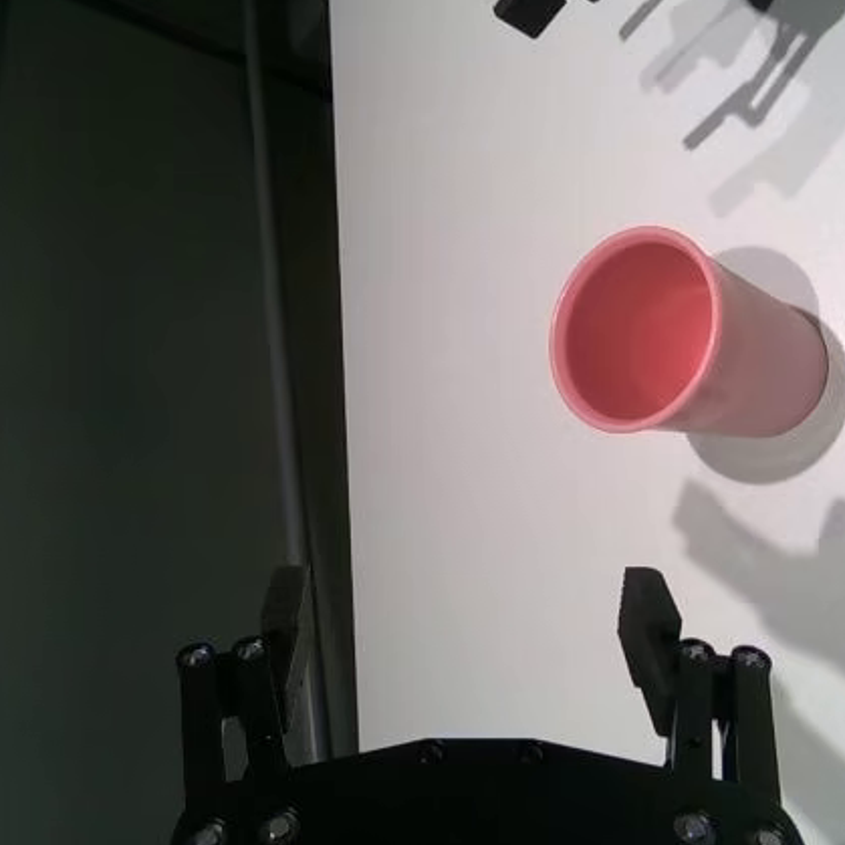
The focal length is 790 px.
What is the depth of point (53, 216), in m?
1.037
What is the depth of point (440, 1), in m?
0.541
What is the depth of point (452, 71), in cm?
51.2
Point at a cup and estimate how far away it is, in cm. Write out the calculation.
Position in the image: (662, 341)
Endpoints: (551, 327), (819, 335)
Size in pixels = √((819 − 551)² + (335 − 327)²) = 268 px
Real size ≈ 9.5 cm
Distance from the camera = focal length × real size ÷ size in pixels = 790 × 9.5 ÷ 268 = 28.0 cm
